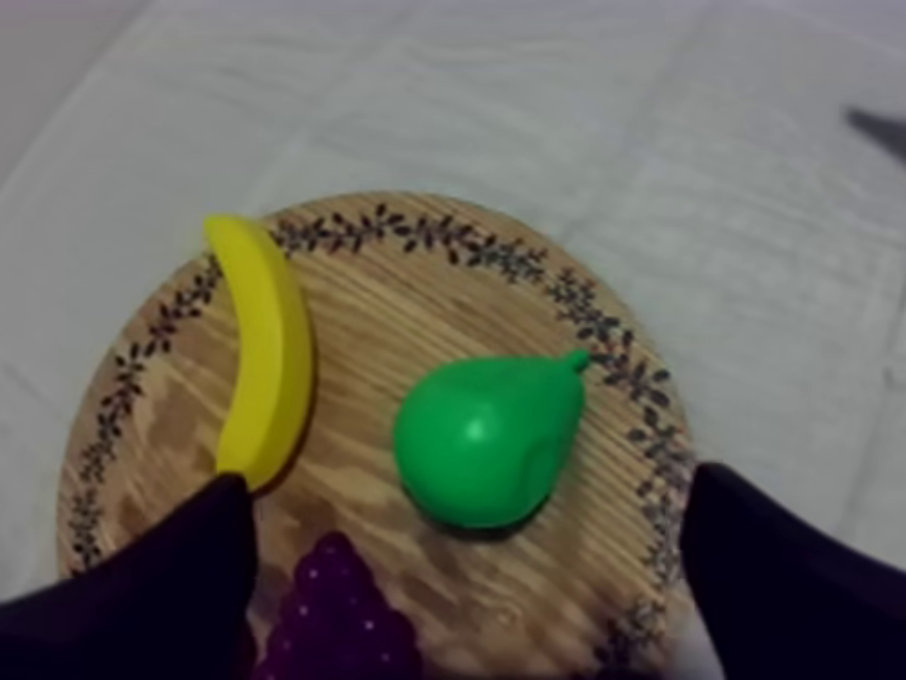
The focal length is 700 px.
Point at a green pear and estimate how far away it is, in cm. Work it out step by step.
Position in the image: (489, 442)
Edge pixels: (393, 450), (575, 436)
Size in pixels = √((575 - 393)² + (450 - 436)²) = 183 px
Real size ≈ 7.5 cm
Distance from the camera = focal length · real size / size in pixels = 700 · 7.5 / 183 = 28.7 cm
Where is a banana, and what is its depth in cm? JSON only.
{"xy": [270, 371], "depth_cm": 31.2}
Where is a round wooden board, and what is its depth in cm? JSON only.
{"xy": [396, 272], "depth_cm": 35.9}
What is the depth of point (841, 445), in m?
0.30
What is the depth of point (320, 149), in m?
0.41
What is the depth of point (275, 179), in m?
0.40
